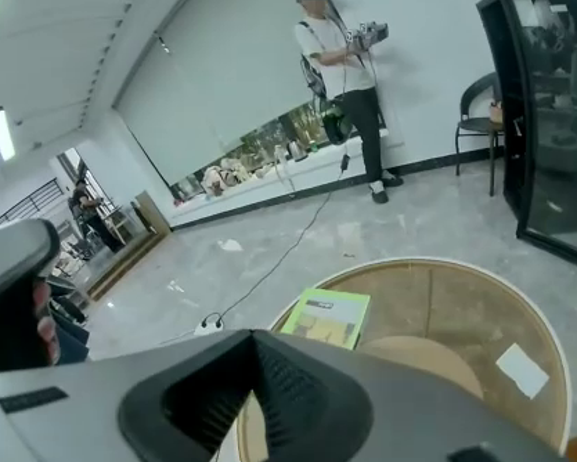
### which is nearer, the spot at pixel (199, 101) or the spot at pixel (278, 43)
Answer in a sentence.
The nearer one is the spot at pixel (278, 43).

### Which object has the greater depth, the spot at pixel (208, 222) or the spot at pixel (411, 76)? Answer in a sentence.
The spot at pixel (208, 222) lies farther out.

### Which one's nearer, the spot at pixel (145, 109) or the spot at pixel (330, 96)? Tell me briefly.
The spot at pixel (330, 96), it seems.

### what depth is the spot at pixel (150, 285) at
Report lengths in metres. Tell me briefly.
2.10m from the camera.

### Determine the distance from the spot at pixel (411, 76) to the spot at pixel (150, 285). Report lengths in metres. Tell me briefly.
Looks like 3.20m.

